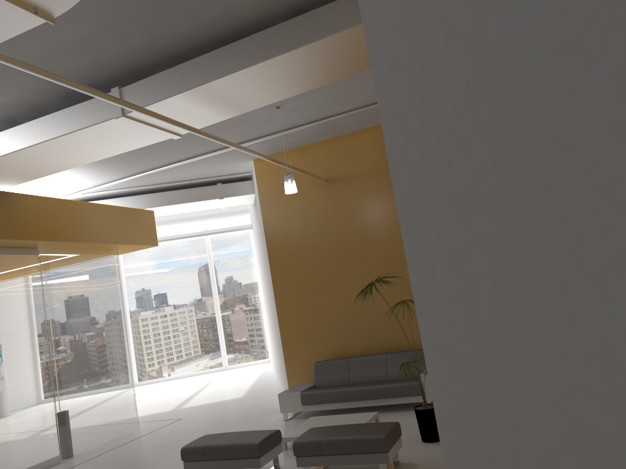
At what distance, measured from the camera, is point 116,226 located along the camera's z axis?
9518 millimetres

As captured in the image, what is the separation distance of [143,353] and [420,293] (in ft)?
54.8

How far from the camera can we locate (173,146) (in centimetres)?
850

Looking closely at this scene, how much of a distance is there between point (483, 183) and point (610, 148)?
408 millimetres

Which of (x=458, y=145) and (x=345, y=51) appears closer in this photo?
(x=458, y=145)

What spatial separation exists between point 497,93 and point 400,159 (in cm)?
66

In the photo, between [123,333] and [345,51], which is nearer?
[345,51]

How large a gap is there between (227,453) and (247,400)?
5.18m

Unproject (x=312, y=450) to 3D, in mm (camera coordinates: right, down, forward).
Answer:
(-3, 2166, 5419)

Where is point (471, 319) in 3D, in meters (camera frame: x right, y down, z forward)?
(0.40, 0.21, 1.37)

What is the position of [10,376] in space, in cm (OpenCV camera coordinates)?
(-428, 201, 768)

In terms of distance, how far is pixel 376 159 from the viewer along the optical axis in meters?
9.16

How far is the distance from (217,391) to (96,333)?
14.3ft

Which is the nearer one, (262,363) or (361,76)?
(361,76)

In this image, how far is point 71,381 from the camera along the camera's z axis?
8612 millimetres

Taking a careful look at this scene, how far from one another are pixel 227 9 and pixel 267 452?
4501 millimetres

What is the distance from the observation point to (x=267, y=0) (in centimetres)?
487

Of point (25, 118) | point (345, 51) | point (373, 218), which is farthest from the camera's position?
point (373, 218)

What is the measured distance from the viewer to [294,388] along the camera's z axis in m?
8.78

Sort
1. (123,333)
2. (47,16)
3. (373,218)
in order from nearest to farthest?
(47,16) < (373,218) < (123,333)

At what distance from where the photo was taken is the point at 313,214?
9.55m

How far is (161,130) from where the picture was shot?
6249 mm

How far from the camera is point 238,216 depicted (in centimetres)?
1580
